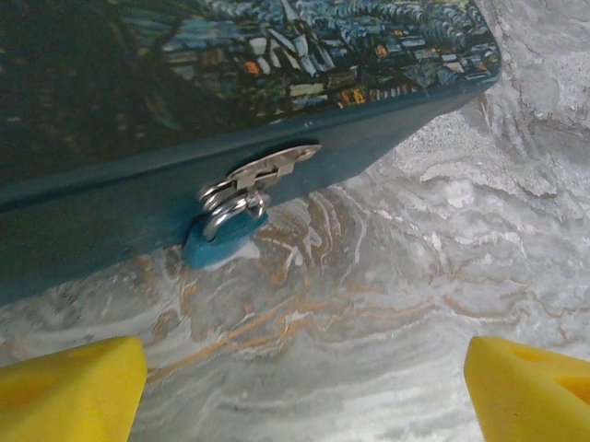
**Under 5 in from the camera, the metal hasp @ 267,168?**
Yep.

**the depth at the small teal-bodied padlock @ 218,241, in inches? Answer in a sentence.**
From the look of it, the small teal-bodied padlock @ 218,241 is 4.2 in from the camera.

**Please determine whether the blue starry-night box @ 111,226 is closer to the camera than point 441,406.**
Yep.

